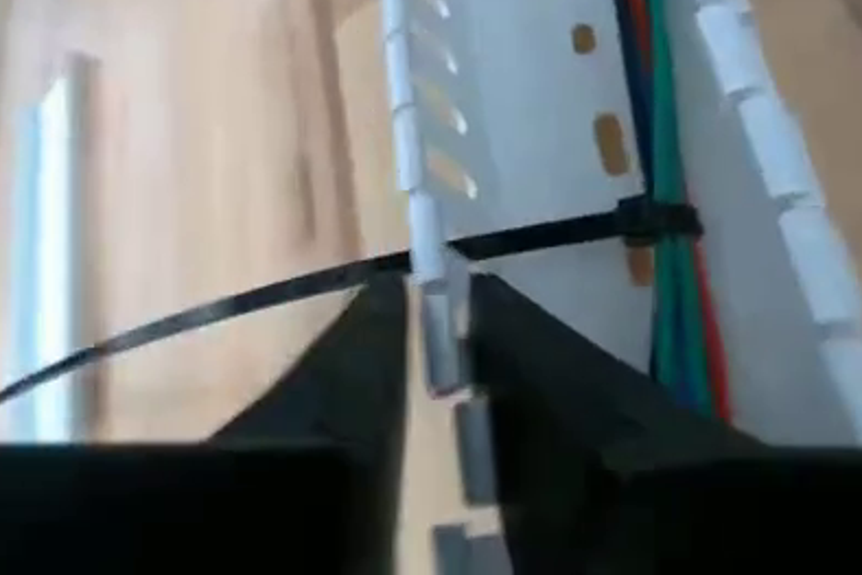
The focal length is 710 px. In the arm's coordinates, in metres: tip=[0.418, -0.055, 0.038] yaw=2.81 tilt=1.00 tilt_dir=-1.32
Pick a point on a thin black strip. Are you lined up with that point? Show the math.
Thin black strip: at (596, 226)
Where the gripper would land, going straight down: (444, 311)
Gap right in the picture ≈ 0.013 m
Gap up in the picture ≈ 0.019 m
Picture right, in the arm's axes = (cos(yaw), sin(yaw)) = (cos(2.81), sin(2.81)) = (-0.946, 0.326)
Picture up, in the arm's axes = (-sin(yaw), cos(yaw)) = (-0.326, -0.946)
Move = gap right × picture right + gap up × picture up = 0.013 × (-0.946, 0.326) + 0.019 × (-0.326, -0.946) = (-0.018, -0.014) m
New position = tip + move = (0.418, -0.055) + (-0.018, -0.014) = (0.400, -0.069) m
Length of the move = √((-0.018)² + (-0.014)²) = 0.023 m
Lined up (within 0.02 m)? 0.023 ≥ 0.02, so no
